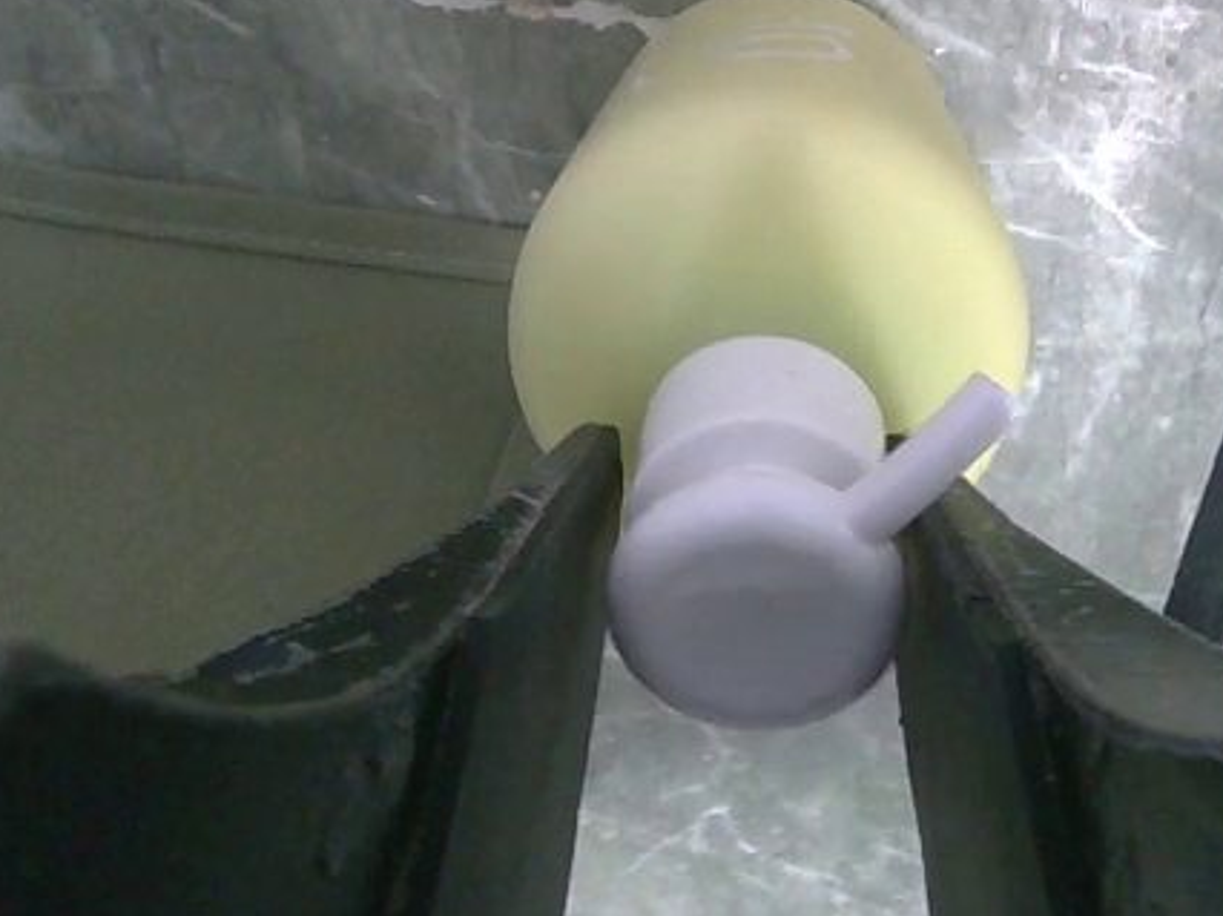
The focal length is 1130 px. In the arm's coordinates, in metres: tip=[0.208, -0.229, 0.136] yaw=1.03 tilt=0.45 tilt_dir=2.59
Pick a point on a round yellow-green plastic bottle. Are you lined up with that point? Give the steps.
Round yellow-green plastic bottle: pixel (776, 179)
Going straight down, the gripper lands at: (766, 451)
Offset right in the image: about 0.001 m
Offset up in the image: about 0.035 m
Image right, in the arm's axes = (cos(yaw), sin(yaw)) = (cos(1.03), sin(1.03)) = (0.515, 0.857)
Image up, in the arm's axes = (-sin(yaw), cos(yaw)) = (-0.857, 0.515)
Move = offset right * image right + offset up * image up = 0.001 * (0.515, 0.857) + 0.035 * (-0.857, 0.515) = (-0.029, 0.019) m
New position = tip + move = (0.208, -0.229) + (-0.029, 0.019) = (0.179, -0.210) m
Length of the move = sqrt((-0.029)^2 + 0.019^2) = 0.035 m
Lined up (within 0.02 m)? 0.035 >= 0.02, so no
